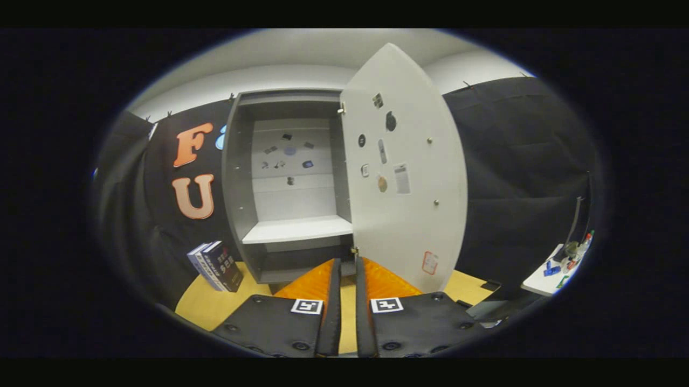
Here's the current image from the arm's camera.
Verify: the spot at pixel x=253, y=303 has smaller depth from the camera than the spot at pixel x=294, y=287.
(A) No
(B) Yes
(B) Yes
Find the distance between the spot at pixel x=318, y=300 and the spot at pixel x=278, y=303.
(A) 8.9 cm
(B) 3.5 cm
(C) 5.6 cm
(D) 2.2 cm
(D) 2.2 cm
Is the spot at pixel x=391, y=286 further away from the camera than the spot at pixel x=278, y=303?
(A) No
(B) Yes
(B) Yes
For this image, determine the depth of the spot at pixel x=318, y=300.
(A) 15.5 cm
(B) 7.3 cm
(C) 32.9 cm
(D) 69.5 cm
(B) 7.3 cm
